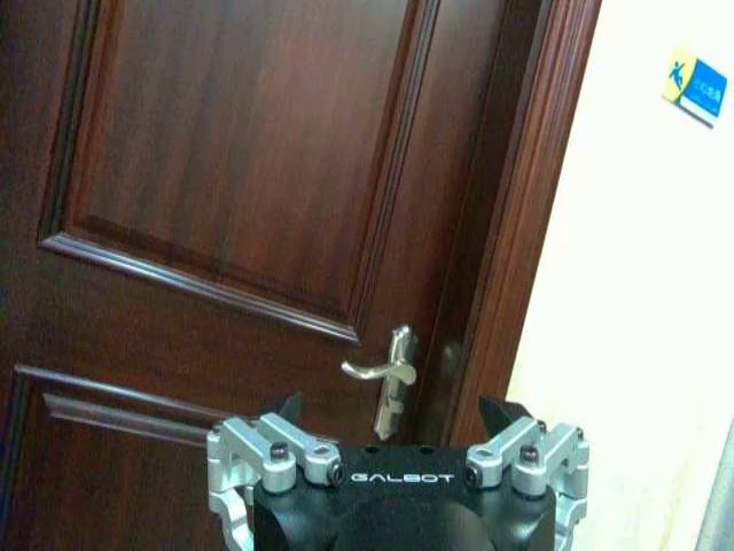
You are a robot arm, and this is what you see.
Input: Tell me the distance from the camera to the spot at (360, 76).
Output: 54.2 cm or so.
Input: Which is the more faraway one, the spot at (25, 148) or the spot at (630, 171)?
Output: Probably the spot at (630, 171).
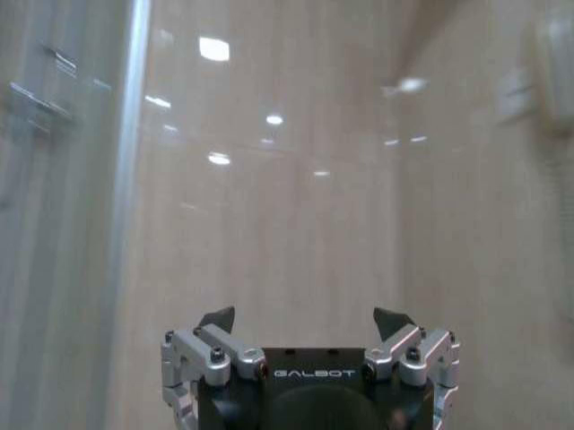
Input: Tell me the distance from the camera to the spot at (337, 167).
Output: 120.9 cm or so.
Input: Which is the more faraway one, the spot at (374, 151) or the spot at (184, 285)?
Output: Probably the spot at (374, 151).
